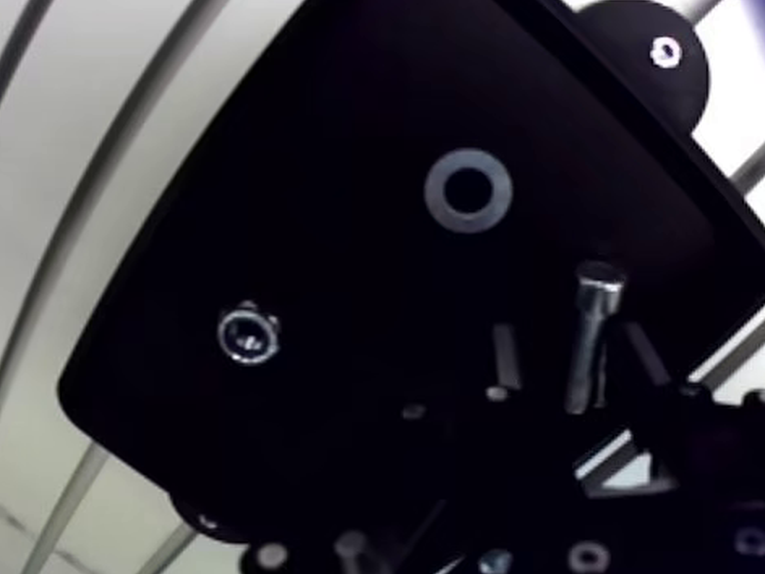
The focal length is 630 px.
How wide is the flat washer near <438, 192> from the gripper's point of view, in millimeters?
24
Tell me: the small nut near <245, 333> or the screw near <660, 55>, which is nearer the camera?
screw
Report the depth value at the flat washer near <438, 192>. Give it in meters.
0.165
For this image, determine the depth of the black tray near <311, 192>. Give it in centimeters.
16.4
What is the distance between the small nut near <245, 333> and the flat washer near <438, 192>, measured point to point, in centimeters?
7.1
